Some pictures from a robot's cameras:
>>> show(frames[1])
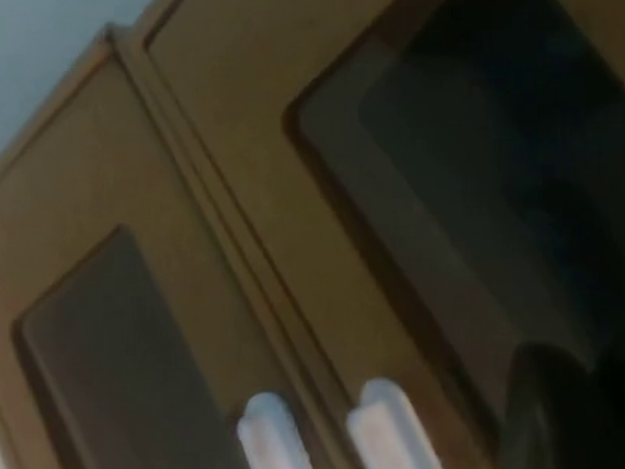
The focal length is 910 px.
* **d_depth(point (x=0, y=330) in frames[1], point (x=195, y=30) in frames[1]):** 2.8 in
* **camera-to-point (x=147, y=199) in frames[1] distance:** 10.9 in
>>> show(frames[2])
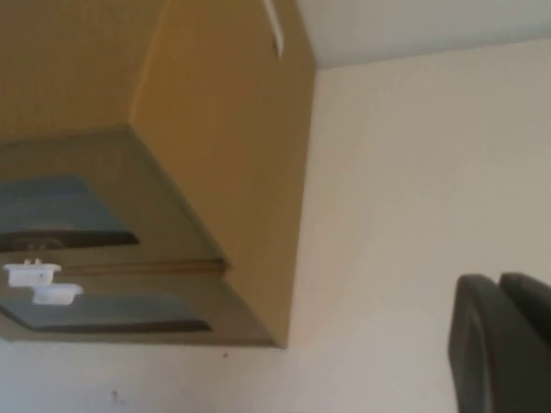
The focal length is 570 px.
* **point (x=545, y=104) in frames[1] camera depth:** 8.1 in
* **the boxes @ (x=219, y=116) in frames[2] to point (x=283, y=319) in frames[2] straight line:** 7.8 in
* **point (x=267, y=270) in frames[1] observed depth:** 9.9 in
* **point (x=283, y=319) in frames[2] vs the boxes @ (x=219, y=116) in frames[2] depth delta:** 4.7 in
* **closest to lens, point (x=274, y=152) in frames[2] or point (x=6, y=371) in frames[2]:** point (x=274, y=152) in frames[2]
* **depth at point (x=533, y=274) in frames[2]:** 18.0 in
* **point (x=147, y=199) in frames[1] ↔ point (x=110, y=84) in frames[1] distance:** 1.6 in
